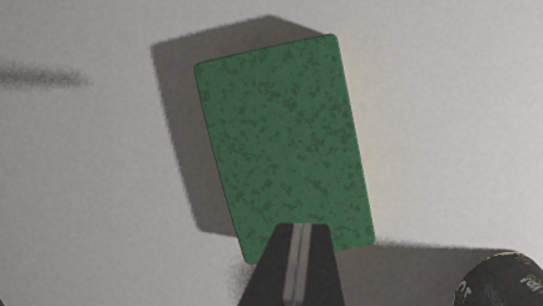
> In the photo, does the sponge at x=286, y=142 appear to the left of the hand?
yes
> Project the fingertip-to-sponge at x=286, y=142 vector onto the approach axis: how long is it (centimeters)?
7.7 cm
